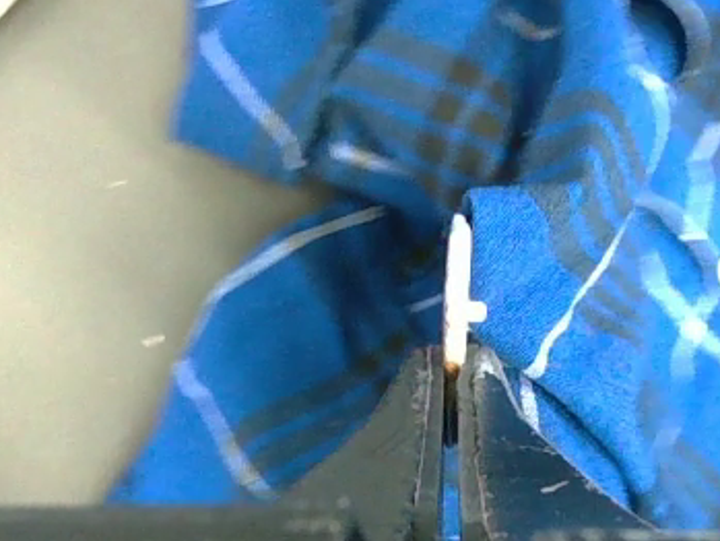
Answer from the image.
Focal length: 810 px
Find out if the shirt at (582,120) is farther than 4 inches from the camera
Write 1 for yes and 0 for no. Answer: 1
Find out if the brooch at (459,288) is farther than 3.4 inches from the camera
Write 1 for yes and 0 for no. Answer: 1
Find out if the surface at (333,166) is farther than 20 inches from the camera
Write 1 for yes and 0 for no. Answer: 0
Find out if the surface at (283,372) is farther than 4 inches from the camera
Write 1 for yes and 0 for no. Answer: 1
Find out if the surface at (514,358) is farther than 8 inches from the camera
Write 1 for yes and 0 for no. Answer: 0
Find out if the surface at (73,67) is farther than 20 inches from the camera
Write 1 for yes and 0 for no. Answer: 0
